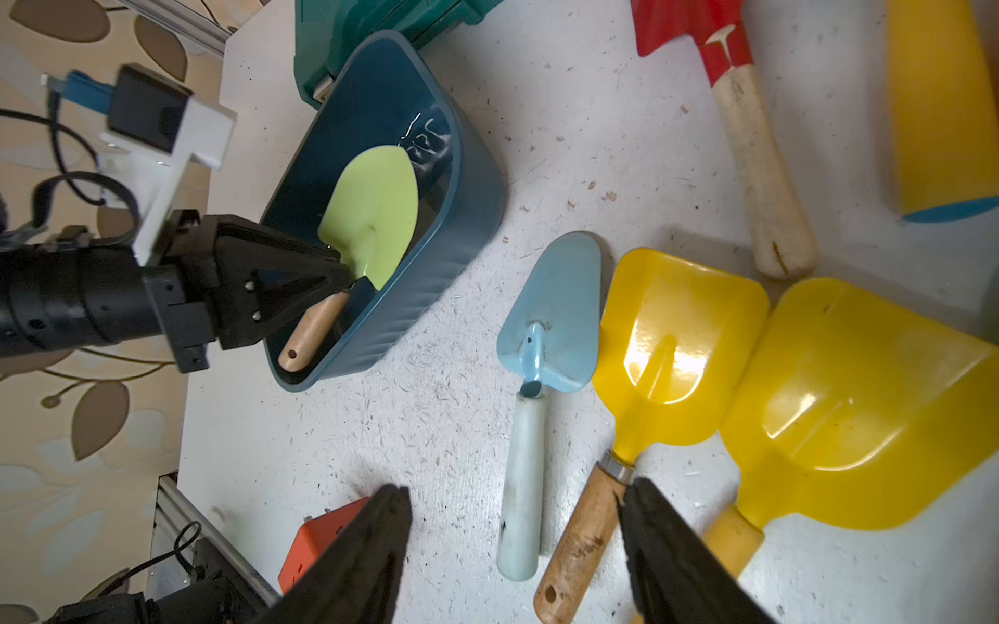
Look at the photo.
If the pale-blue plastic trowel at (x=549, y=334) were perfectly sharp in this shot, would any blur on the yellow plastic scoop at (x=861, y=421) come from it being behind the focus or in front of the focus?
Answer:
in front of the focus
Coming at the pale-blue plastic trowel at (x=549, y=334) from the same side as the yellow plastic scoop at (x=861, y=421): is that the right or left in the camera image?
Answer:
right
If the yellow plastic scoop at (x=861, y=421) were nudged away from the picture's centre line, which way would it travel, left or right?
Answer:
right
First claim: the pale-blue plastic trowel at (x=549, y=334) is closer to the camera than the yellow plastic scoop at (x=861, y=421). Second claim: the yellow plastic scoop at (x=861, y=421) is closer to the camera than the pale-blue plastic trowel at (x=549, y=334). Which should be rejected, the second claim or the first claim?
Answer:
the first claim
